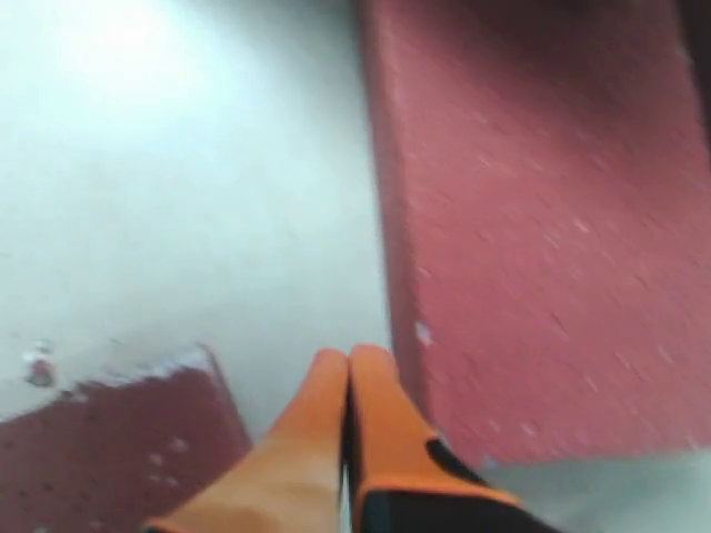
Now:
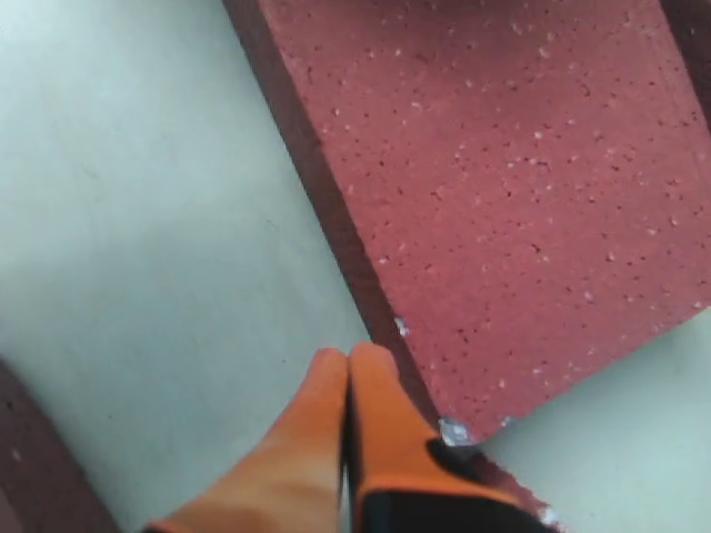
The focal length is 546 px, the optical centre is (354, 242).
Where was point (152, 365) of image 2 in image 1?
hidden
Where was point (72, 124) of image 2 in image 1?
[276, 191]
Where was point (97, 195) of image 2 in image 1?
[288, 247]
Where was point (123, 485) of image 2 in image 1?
hidden
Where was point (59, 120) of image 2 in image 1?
[267, 187]
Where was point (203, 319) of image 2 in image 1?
hidden
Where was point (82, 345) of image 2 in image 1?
[263, 367]
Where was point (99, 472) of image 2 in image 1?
hidden
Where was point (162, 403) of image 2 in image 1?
hidden
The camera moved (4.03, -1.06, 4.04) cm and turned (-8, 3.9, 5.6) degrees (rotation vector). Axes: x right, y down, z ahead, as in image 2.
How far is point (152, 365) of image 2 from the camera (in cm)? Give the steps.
Same point in image 1: hidden, so can't triangulate
Depth ≈ 18.2 cm
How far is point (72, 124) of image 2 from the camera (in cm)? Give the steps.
Same point in image 1: (276, 191)
Lens distortion: small
Without the rotation = (276, 191) rotated by (8, -3.9, -5.6) degrees = (227, 122)
Shift in x = 227 - 72 = 155 px
Pixels from centre = 227 - 354 = -127 px
Depth = (focal length · move right - pixels from centre · move ahead) / shift = (546 · 4.03 - (-127) · 4.04) / 155 = (2200.38 - (-513.08)) / 155 = 2713.46 / 155 = 17.5 cm
